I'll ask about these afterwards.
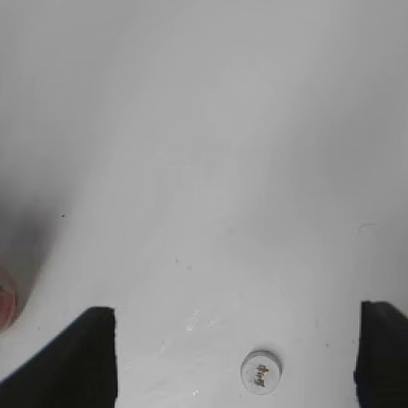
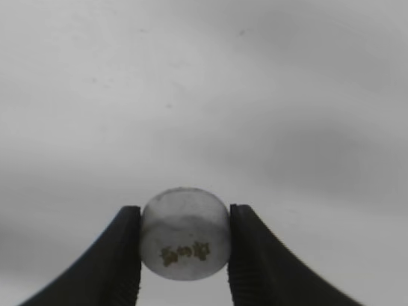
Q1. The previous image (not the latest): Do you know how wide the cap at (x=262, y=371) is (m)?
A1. 0.030

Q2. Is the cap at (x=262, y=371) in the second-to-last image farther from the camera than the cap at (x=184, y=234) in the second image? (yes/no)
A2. Yes.

